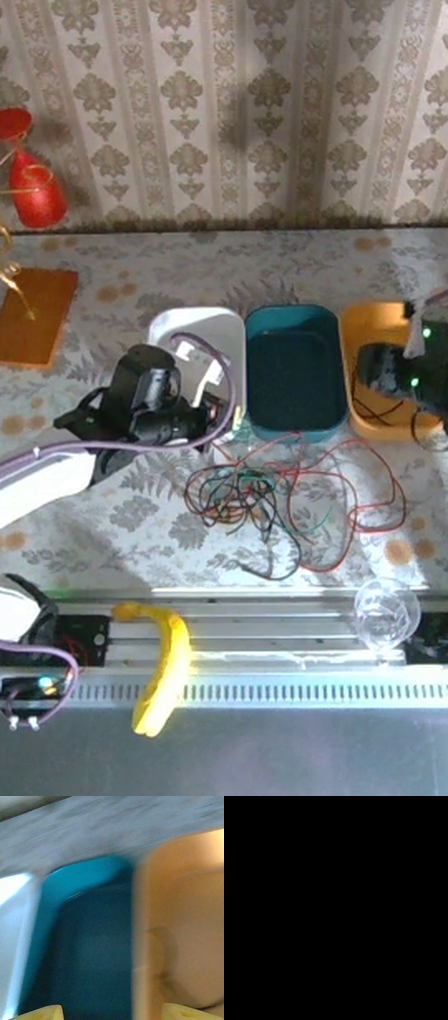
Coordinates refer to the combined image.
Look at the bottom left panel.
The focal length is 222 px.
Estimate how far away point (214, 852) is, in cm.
26.8
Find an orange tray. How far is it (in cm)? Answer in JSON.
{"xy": [210, 925], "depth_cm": 27.0}
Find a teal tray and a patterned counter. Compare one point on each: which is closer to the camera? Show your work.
Teal tray: at (85, 959), depth ≈ 32.5 cm
Patterned counter: at (97, 829), depth ≈ 41.2 cm
Compare the depths: 32.5 < 41.2
Closer to the camera: teal tray
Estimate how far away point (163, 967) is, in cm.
27.4
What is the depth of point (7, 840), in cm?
52.2
